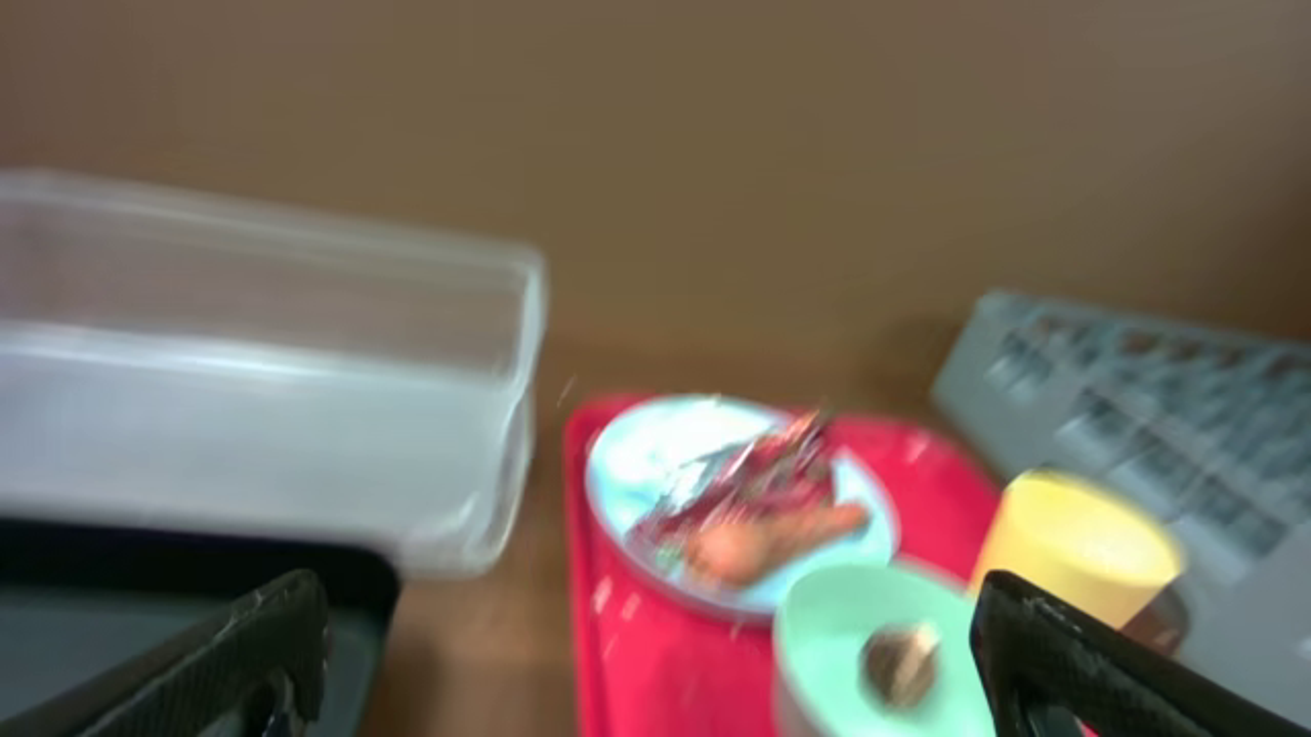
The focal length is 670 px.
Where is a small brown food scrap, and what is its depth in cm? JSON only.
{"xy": [898, 656], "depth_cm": 29.3}
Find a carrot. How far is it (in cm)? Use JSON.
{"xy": [734, 551], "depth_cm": 32.2}
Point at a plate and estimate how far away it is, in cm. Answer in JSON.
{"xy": [677, 428], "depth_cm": 43.1}
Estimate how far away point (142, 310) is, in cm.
42.3
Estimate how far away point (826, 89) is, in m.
0.557
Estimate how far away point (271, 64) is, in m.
0.501
